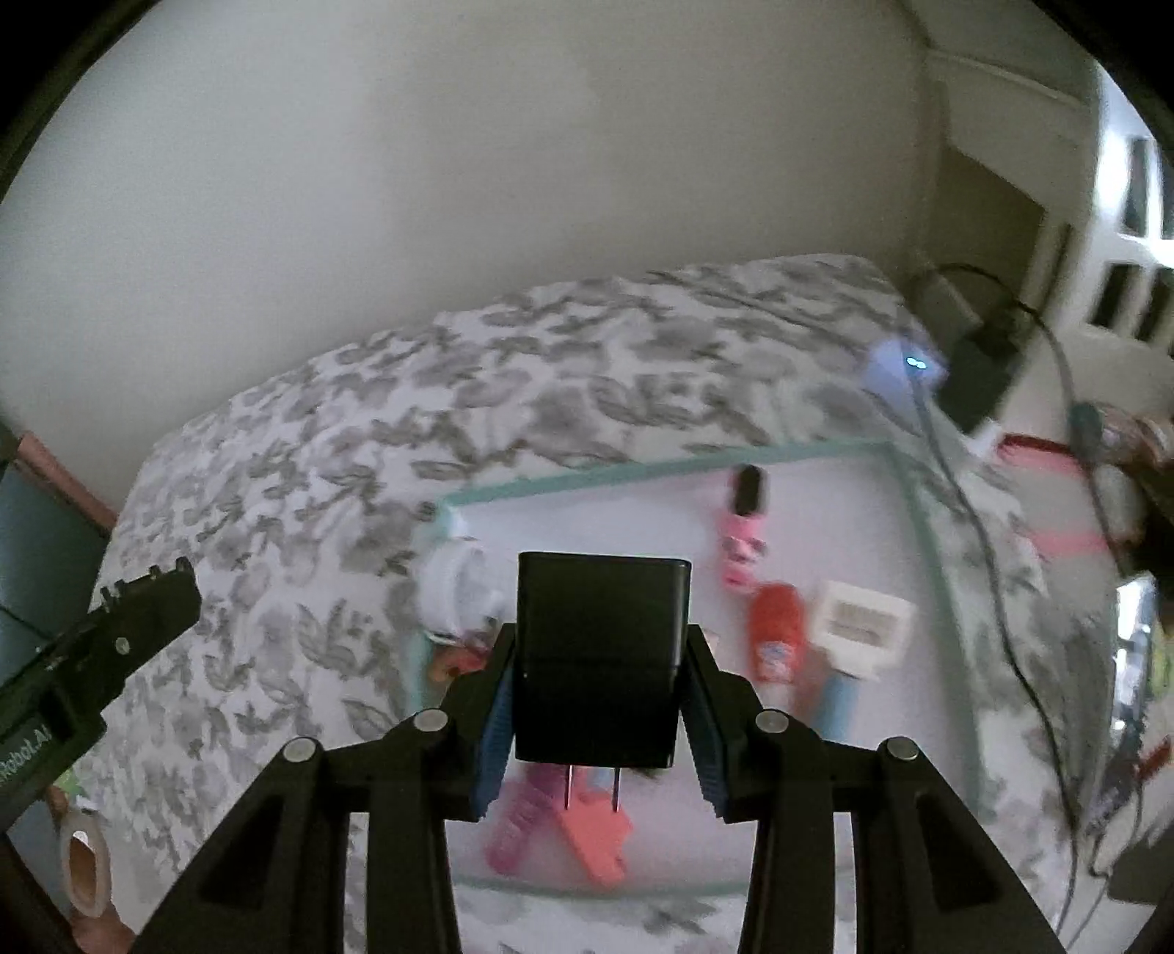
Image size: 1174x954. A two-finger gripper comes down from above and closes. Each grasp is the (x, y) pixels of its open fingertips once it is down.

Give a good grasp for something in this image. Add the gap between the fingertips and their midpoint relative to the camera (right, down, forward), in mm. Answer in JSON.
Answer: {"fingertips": [[706, 525], [777, 536]], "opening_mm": 39, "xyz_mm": [78, 8, 233]}

